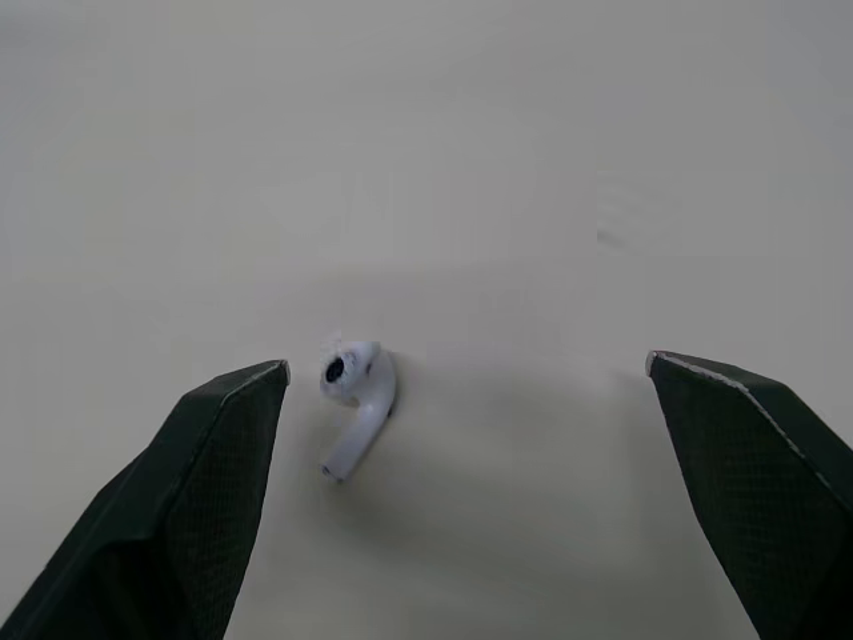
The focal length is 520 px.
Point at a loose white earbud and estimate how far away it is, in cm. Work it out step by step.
Pixel: (377, 390)
Opposite edges: (358, 341), (360, 461)
Size in pixels = √((360 − 358)² + (461 − 341)²) = 120 px
Actual size ≈ 2.7 cm
Depth = focal length × actual size / size in pixels = 520 × 2.7 / 120 = 11.7 cm
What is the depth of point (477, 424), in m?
0.12
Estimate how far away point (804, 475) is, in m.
0.06
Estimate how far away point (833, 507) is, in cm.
5.8
